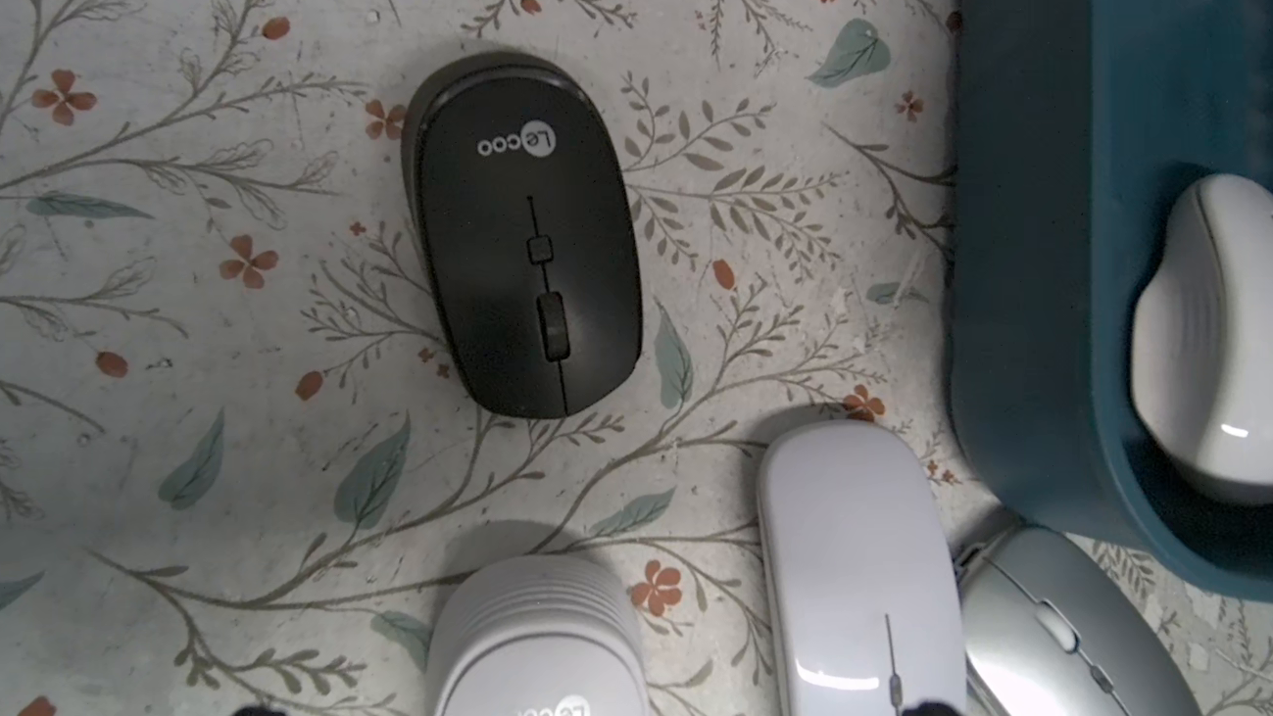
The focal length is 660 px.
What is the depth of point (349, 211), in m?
0.19
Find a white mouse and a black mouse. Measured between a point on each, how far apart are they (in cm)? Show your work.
White mouse: pixel (1235, 362), depth ~ 21.0 cm
Black mouse: pixel (510, 159), depth ~ 16.9 cm
Difference across the image ~ 23.3 cm
Depth difference = 21.0 - 16.9 = 4.1 cm
Straight-line distance = sqrt(difference across the image**2 + depth difference**2) = sqrt(23.3**2 + 4.1**2) = 23.7 cm
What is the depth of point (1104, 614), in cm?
20.3
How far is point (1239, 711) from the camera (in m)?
0.24
